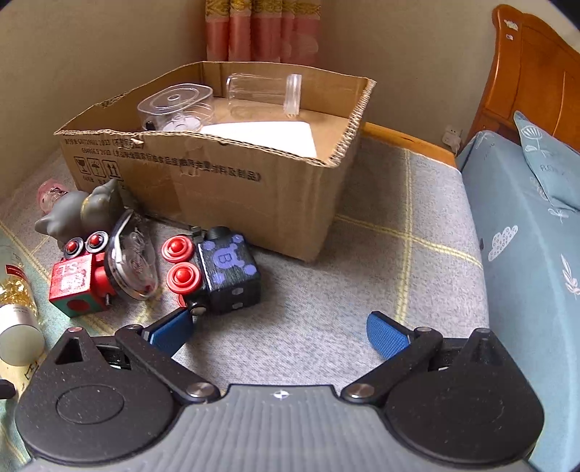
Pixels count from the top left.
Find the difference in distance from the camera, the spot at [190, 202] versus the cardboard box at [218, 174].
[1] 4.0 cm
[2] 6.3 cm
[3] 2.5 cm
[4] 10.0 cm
3
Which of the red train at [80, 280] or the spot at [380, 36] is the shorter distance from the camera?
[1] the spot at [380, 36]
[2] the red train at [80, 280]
2
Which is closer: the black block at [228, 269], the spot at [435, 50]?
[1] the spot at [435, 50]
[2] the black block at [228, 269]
2
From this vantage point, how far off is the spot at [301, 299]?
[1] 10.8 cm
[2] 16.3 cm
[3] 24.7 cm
2
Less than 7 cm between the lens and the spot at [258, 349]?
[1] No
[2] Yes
1
